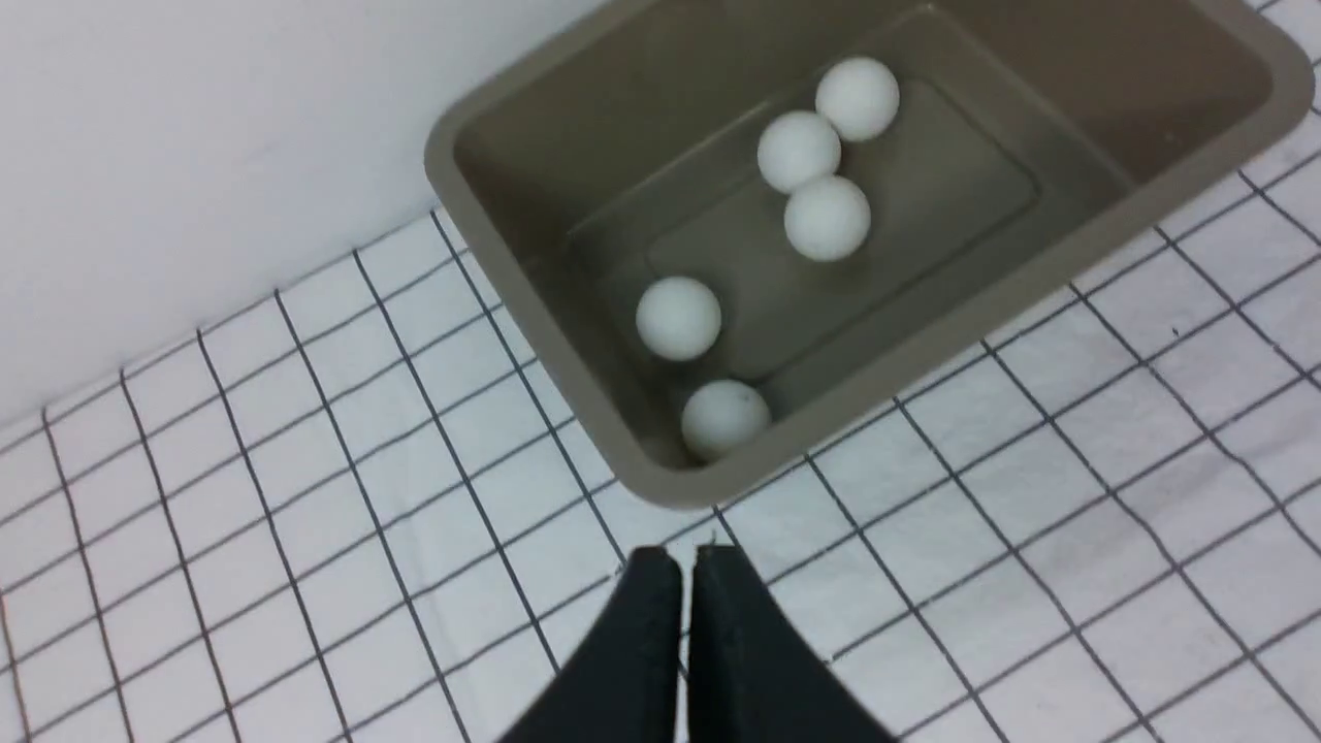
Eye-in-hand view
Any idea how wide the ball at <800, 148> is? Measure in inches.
1.5 inches
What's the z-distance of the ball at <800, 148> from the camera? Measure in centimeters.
43.0 centimeters
